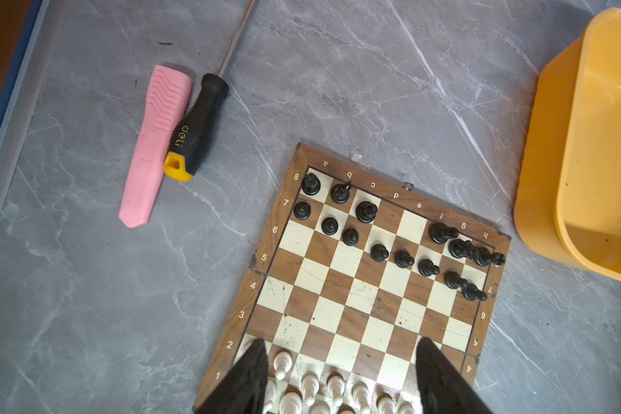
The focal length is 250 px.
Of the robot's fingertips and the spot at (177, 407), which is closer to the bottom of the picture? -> The spot at (177, 407).
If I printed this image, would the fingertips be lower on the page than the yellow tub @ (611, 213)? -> Yes.
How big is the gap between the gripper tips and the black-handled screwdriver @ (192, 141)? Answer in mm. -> Approximately 212 mm.
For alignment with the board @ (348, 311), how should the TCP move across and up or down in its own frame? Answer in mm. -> Right 7 mm; down 97 mm.
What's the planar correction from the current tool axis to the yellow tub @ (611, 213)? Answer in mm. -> Right 322 mm; down 49 mm.
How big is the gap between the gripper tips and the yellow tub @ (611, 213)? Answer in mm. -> Approximately 382 mm.
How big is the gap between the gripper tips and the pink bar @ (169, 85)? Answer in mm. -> Approximately 267 mm.
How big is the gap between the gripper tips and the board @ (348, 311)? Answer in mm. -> Approximately 146 mm.
